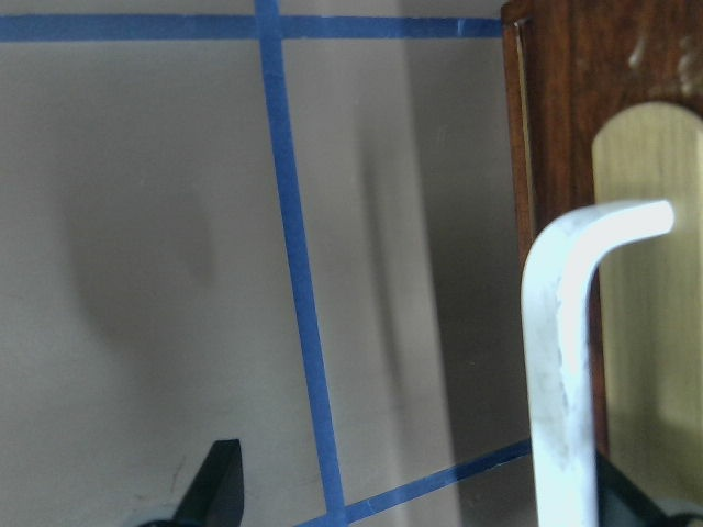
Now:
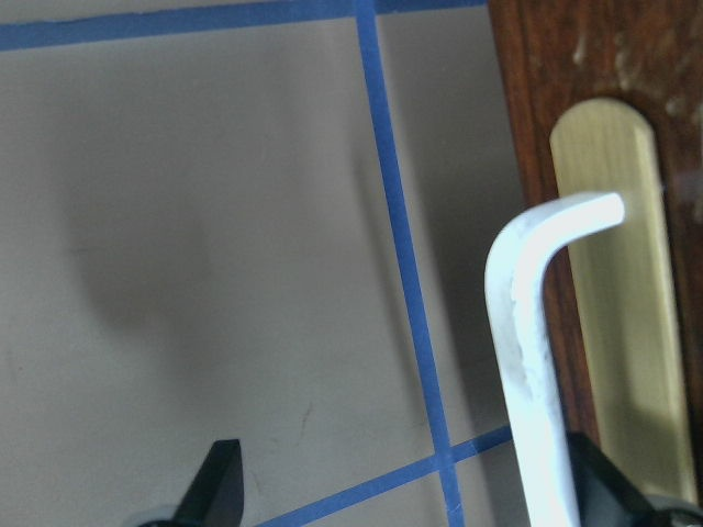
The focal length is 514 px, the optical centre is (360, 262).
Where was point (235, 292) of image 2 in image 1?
[108, 329]
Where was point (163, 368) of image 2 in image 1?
[16, 411]
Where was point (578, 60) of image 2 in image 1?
moved
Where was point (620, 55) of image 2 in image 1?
moved
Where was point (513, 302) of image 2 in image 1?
moved
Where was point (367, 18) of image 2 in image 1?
[277, 39]
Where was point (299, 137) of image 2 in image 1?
[192, 163]
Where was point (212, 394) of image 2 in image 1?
[75, 442]
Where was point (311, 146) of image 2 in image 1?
[206, 173]
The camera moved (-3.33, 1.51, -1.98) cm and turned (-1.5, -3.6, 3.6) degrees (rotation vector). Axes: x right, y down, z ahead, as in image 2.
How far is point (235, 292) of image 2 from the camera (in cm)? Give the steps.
In image 1: (108, 329)
Lens distortion: small
Corrected for the turn = (108, 329) rotated by (1.5, 3.6, -3.6) degrees = (152, 328)
Shift in x = 152 - 235 = -83 px
Pixels from centre = 152 - 360 = -208 px
Depth = (focal length · move right - pixels from centre · move ahead) / shift = (514 · (-3.33) - (-208) · (-1.98)) / (-83) = (-1711.62 - 411.84) / (-83) = -2123.46 / (-83) = 25.6 cm
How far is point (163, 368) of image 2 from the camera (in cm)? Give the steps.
In image 1: (16, 411)
Lens distortion: small
Corrected for the turn = (16, 411) rotated by (1.5, 3.6, -3.6) degrees = (72, 410)
Shift in x = 72 - 163 = -91 px
Pixels from centre = 72 - 360 = -288 px
Depth = (focal length · move right - pixels from centre · move ahead) / shift = (514 · (-3.33) - (-288) · (-1.98)) / (-91) = (-1711.62 - 570.24) / (-91) = -2281.86 / (-91) = 25.1 cm
